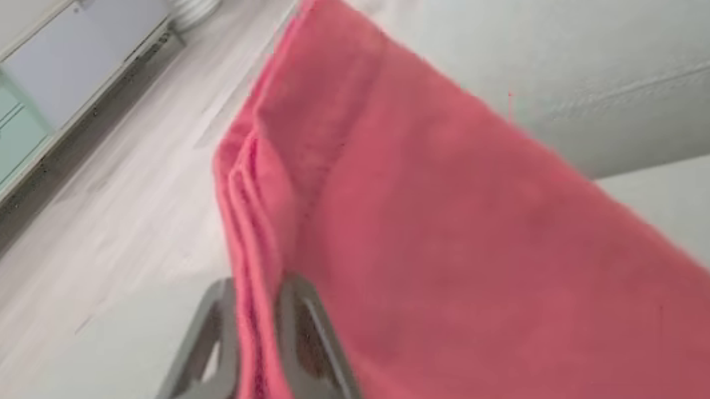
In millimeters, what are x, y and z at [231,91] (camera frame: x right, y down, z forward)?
(-408, -357, 2159)

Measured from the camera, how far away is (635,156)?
0.481m

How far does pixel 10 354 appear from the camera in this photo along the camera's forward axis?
1.474 metres

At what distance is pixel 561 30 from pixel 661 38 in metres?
0.078

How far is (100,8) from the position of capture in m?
2.699

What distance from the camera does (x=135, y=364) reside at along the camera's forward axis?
1.438ft

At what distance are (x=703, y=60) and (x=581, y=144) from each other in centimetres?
8.8

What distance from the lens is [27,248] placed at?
6.661 ft

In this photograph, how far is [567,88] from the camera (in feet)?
1.653

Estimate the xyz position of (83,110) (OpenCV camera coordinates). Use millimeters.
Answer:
(-1071, -358, 2502)

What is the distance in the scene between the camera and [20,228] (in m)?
2.260

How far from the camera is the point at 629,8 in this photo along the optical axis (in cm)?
51.2

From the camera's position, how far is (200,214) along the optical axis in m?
1.533

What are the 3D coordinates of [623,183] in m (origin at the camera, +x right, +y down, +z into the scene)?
(0.140, -0.008, 0.373)
